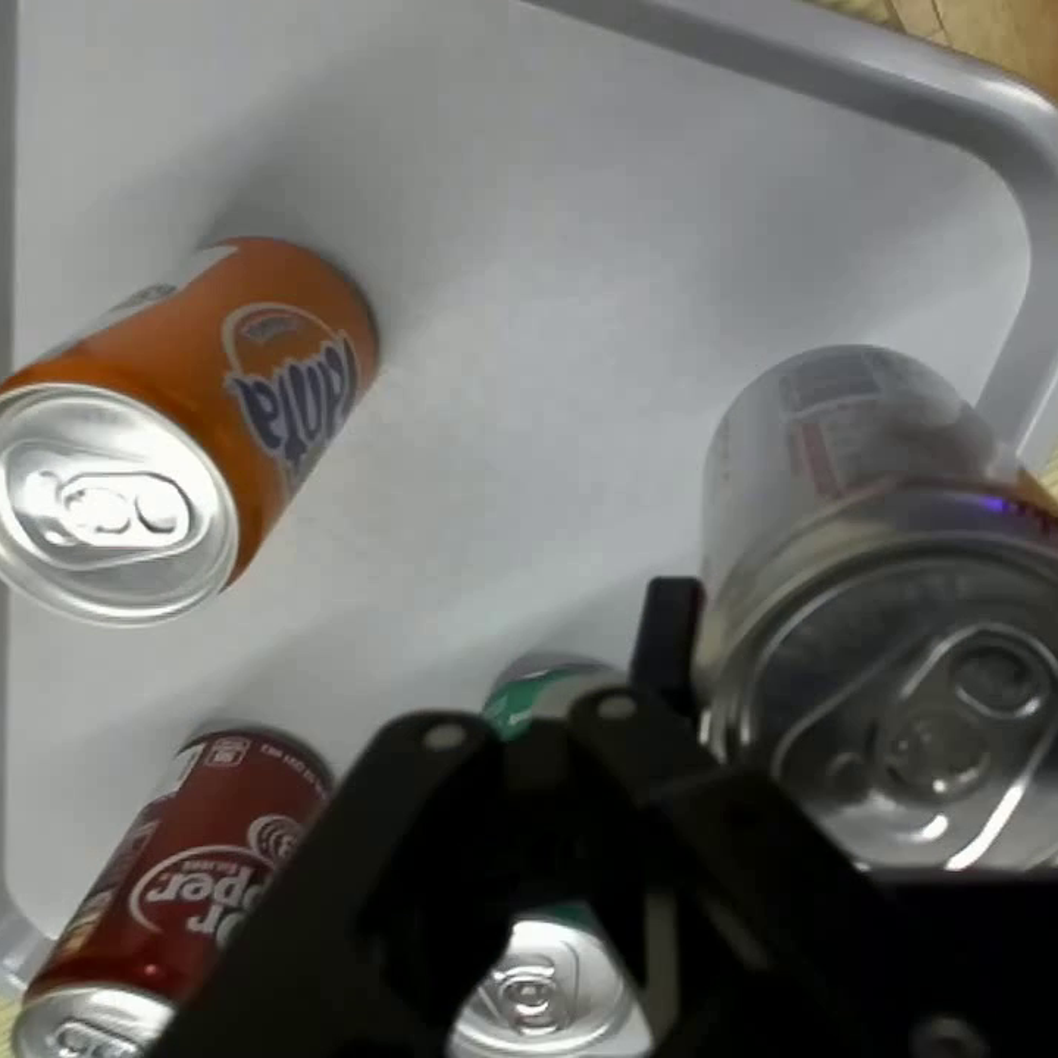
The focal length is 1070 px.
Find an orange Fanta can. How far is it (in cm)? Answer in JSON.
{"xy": [284, 346], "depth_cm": 24.4}
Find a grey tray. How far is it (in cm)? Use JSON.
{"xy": [528, 279], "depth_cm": 29.3}
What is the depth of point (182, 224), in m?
0.286
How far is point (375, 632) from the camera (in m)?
0.347
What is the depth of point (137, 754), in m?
0.371
